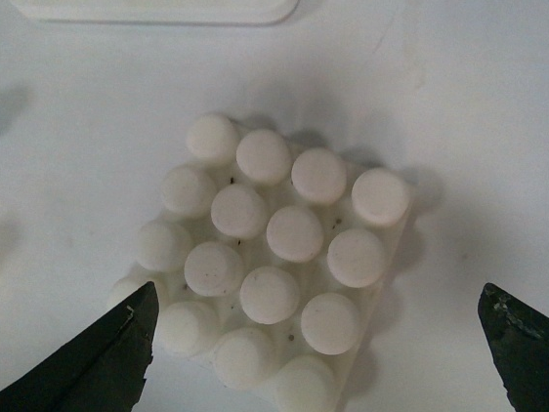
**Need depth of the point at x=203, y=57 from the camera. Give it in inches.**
I'd estimate 10.7 in.

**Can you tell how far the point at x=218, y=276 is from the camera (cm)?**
Approximately 19.9 cm.

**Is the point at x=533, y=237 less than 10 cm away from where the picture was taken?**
no

